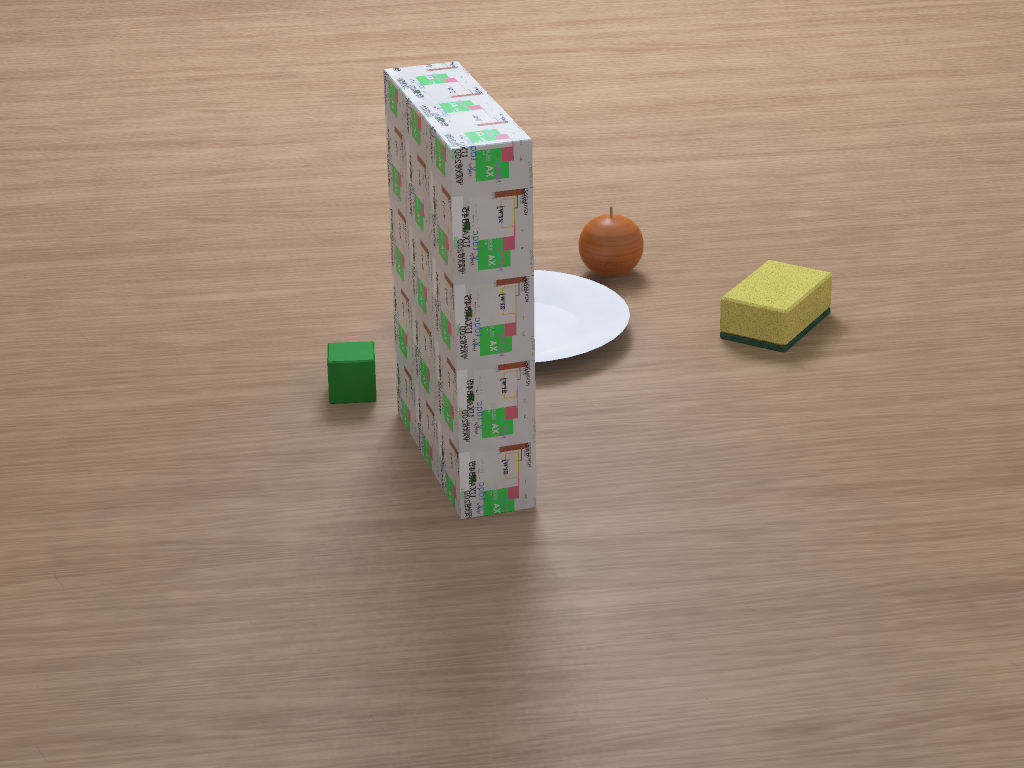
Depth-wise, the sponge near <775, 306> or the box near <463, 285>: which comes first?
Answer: the box
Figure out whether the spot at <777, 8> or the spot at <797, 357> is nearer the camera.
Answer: the spot at <797, 357>
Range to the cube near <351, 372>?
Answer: 1.85 meters
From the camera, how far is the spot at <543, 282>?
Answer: 2.06 meters
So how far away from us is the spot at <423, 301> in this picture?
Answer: 1.70 meters
